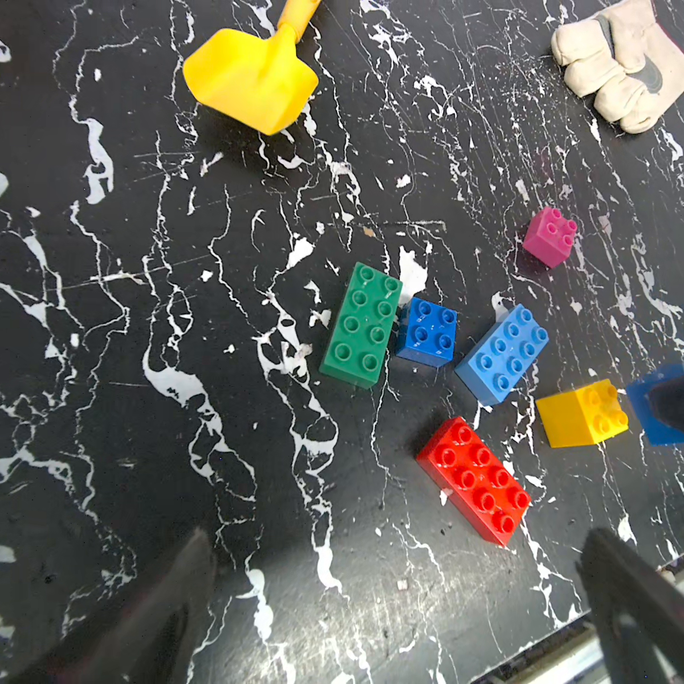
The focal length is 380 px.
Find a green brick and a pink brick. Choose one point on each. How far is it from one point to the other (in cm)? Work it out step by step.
Green brick: pixel (352, 362), depth ≈ 21.0 cm
Pink brick: pixel (550, 238), depth ≈ 29.3 cm
Gap in the image plane ≈ 16.5 cm
Depth gap = 29.3 - 21.0 = 8.3 cm
Straight-line distance = sqrt(gap in the image plane^2 + depth gap^2) = sqrt(16.5^2 + 8.3^2) = 18.5 cm
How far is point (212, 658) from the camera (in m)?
0.167
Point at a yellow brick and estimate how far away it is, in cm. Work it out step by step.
Location: (584, 416)
Opposite edges: (545, 428), (619, 405)
Size in the image = sqrt((619 - 545)^2 + (428 - 405)^2) = 77 px
True size ≈ 4.8 cm
Distance from the camera = focal length * true size / size in the image = 380 * 4.8 / 77 = 23.7 cm
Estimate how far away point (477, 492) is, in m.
0.213
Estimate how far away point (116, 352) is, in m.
0.188
